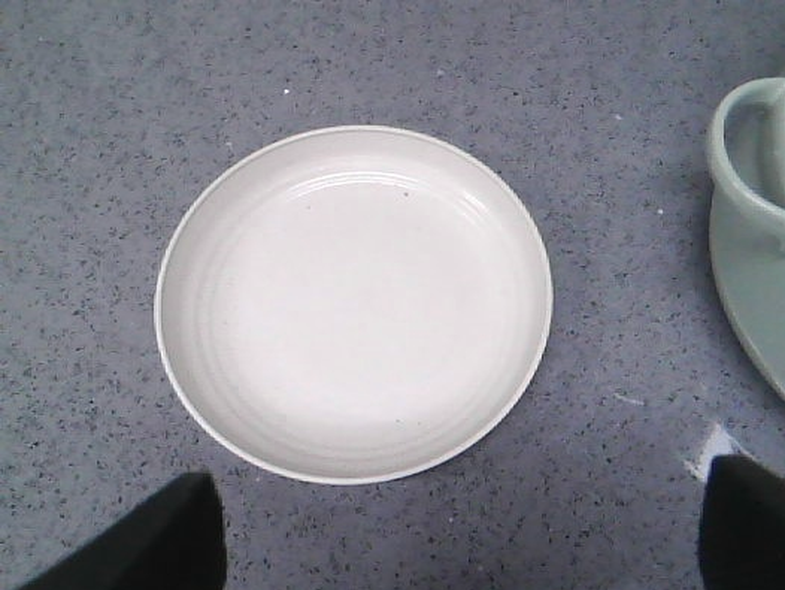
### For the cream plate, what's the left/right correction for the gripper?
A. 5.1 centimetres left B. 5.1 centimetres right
A. 5.1 centimetres left

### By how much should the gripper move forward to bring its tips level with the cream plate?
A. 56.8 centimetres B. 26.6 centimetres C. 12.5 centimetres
B. 26.6 centimetres

